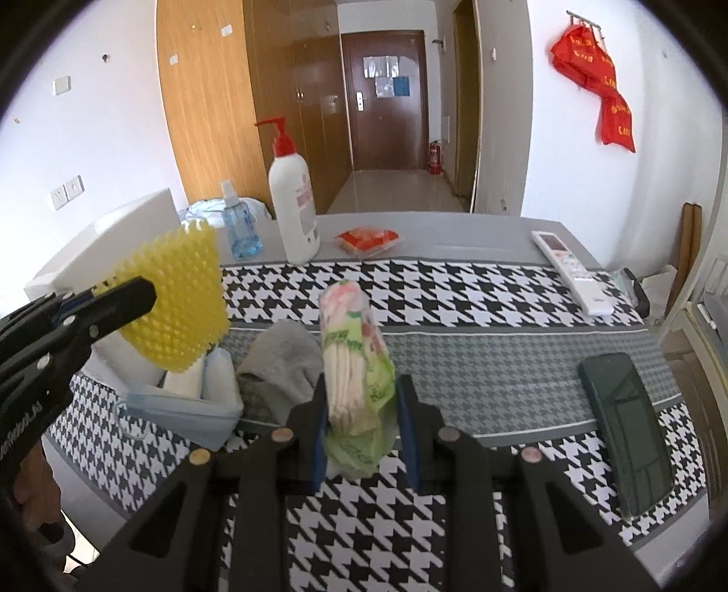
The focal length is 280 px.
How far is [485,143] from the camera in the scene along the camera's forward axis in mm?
1482

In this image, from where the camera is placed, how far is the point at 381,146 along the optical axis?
3.25 meters

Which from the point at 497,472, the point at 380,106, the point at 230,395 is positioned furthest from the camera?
the point at 380,106

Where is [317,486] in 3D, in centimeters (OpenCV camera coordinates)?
(-1.3, 5.0, 6.8)

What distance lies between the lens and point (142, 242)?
0.20 m

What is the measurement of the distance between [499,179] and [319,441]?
5.609 feet

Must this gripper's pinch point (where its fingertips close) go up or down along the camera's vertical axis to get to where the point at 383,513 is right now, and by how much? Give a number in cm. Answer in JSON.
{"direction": "down", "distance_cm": 9.6}

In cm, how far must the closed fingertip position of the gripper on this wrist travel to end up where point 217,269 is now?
10.2

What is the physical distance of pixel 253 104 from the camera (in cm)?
100.0

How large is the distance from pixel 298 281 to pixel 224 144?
1324 millimetres

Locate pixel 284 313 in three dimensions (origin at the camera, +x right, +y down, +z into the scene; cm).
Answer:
(-8.9, 0.4, 30.0)

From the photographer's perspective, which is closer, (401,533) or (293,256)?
(401,533)

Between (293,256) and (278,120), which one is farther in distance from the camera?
(293,256)

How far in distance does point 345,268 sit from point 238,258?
0.18 metres

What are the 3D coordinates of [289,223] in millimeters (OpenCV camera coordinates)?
(-94, -108, 331)

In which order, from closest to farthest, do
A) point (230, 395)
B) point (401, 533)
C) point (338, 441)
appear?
point (338, 441), point (401, 533), point (230, 395)

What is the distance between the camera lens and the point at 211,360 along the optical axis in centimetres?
23.0

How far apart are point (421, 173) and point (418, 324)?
3.56m

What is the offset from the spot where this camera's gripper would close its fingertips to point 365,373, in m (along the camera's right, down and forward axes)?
(-0.001, -0.014, -0.031)

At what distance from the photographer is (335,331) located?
11.1cm

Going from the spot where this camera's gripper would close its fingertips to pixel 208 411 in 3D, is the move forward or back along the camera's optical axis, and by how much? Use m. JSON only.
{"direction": "forward", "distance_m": 0.029}

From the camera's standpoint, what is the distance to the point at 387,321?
0.28 m

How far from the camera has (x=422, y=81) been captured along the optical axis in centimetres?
255.7

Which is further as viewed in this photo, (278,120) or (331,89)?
(331,89)

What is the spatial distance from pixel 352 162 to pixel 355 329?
153.25 inches

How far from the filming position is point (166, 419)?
14.2cm

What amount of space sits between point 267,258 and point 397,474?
343 millimetres
